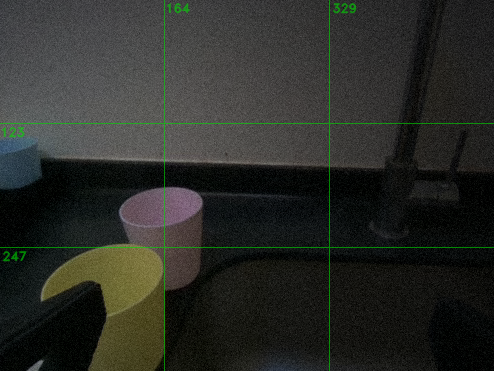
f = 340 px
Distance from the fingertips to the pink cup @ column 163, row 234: 21 centimetres.
